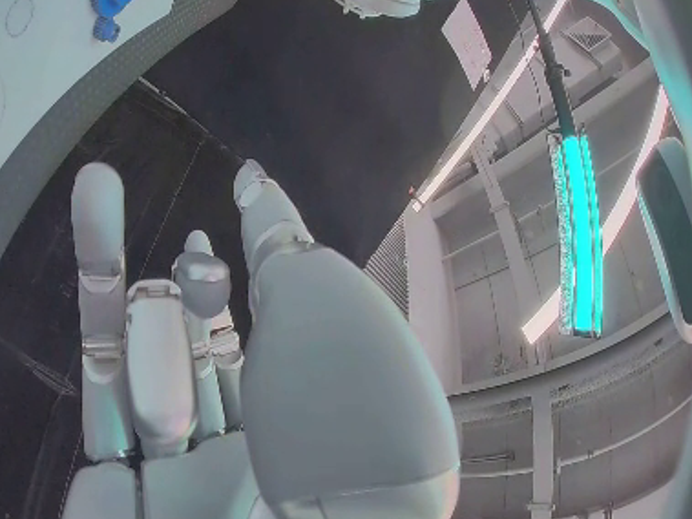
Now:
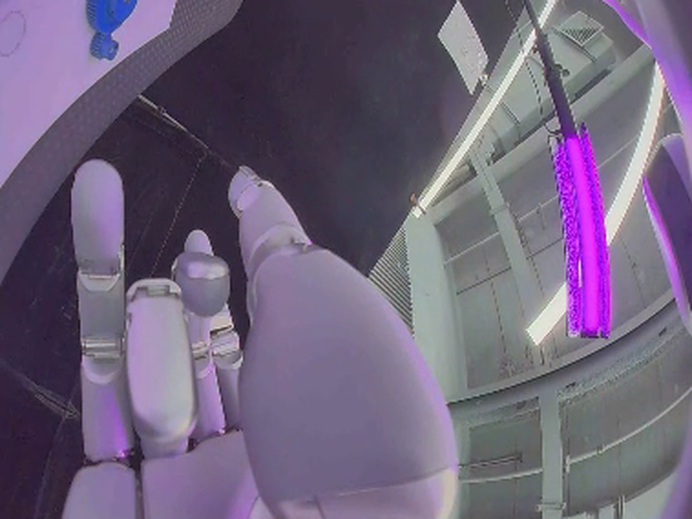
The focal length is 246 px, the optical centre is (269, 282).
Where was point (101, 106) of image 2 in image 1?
[102, 87]
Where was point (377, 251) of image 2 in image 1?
[374, 242]
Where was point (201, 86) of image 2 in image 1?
[203, 71]
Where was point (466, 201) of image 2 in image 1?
[466, 198]
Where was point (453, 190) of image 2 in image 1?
[454, 187]
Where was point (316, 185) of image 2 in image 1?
[315, 173]
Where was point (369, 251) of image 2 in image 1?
[367, 241]
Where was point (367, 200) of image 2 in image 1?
[366, 189]
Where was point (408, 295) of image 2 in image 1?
[404, 287]
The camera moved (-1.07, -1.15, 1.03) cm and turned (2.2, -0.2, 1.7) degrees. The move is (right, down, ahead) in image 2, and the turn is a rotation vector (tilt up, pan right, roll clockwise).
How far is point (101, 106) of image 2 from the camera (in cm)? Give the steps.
In image 1: (102, 87)
Lens distortion: too large to triangulate
Estimated depth ≈ 22.2 cm
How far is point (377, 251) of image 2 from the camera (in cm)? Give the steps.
In image 1: (374, 242)
Lens distortion: small
Corrected for the turn = (374, 242) rotated by (-2.2, 0.2, -1.7) degrees = (373, 248)
Shift in x = 373 − 377 = -4 px, too small to triangulate
Estimated depth ≈ 118.8 cm
